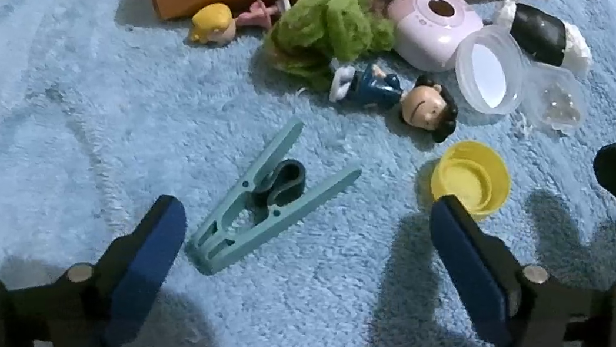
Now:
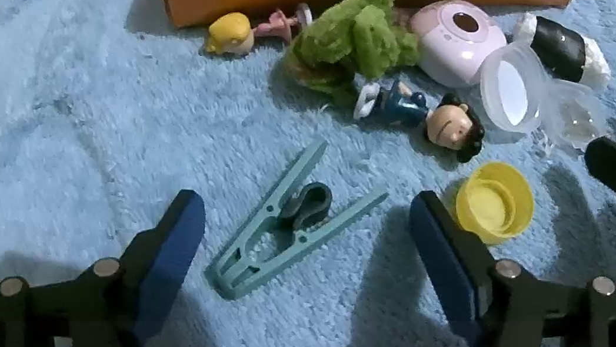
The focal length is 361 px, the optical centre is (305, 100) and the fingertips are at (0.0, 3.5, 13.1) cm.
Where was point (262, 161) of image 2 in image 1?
[241, 143]
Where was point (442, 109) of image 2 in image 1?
[416, 90]
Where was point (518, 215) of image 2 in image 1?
[494, 194]
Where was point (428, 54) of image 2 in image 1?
[404, 39]
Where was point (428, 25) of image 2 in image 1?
[403, 11]
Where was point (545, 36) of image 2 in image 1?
[525, 22]
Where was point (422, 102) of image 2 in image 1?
[396, 84]
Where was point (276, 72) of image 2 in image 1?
[257, 59]
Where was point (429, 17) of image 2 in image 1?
[405, 4]
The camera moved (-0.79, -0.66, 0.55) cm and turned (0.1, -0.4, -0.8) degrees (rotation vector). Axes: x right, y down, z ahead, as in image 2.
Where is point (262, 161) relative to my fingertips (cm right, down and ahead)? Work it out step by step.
Match in image 1: (241, 143)
Lens distortion: small
With the camera's turn undone = (241, 143) rotated by (-0.1, 0.4, 0.8) degrees = (243, 143)
Shift in x = 243 - 262 = -19 px
Pixels from centre = 243 - 305 = -62 px
Depth = (focal length · move right - pixels from centre · move ahead) / shift = (361 · (-0.79) - (-62) · 0.55) / (-19) = (-285.19 - (-34.1)) / (-19) = -251.09 / (-19) = 13.2 cm
Right of the camera = (x - centre x) · depth / focal length = (262 - 305) · 13.2 / 361 = -1.6 cm
Down from the camera = (y - centre y) · depth / focal length = (161 - 100) · 13.2 / 361 = 2.2 cm
From the fingertips = (right, down, depth) - fingertips = (-1.6, 2.2, 13.2) - (0.0, 3.5, 13.1) = (-1.6, -1.3, 0.1) cm
Is that point where the fingertips would close? maybe
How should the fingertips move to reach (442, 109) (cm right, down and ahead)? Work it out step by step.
Match in image 1: (416, 90)
Lens distortion: too large to triangulate
Estimated depth ≈ 13.4 cm
Right of the camera ≈ 5.3 cm
Down from the camera ≈ 0.3 cm
From the fingertips = (right, down, depth) - fingertips = (5.3, 0.3, 13.4) - (0.0, 3.5, 13.1) = (5.3, -3.2, 0.3) cm
Is that point where the fingertips would close? no
